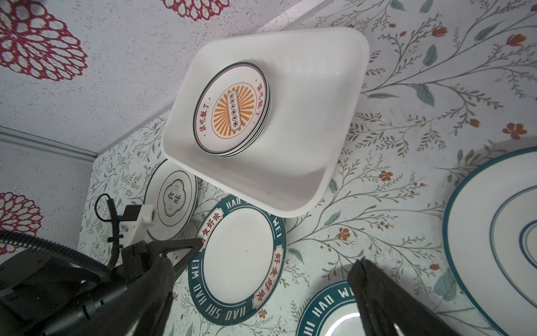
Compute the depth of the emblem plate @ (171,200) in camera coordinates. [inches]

17.2

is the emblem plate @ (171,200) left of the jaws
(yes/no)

Yes

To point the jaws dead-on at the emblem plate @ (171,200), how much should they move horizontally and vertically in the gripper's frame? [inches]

left: 8.8 and down: 7.0

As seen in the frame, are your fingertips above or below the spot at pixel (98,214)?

Below

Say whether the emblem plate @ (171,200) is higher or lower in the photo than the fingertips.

Higher

